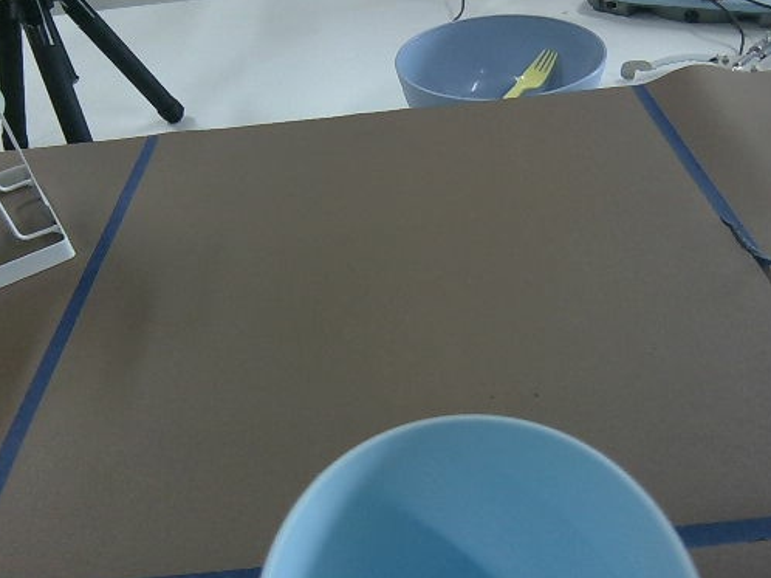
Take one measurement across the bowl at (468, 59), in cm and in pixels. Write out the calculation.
Real size ≈ 19.6 cm
Edges: (395, 68), (604, 45)
Size in the image = √((604 - 395)² + (68 - 45)²) = 210 px
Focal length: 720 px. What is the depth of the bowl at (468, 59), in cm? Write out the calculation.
Distance = focal length · real size / size in the image = 720 · 19.6 / 210 = 67.2 cm
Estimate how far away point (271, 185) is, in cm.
51.7
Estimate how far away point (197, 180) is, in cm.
53.1
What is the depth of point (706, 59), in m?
0.831
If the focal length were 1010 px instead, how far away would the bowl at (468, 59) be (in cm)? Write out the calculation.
Distance = focal length · real size / size in the image = 1010 · 19.6 / 210 = 94.3 cm
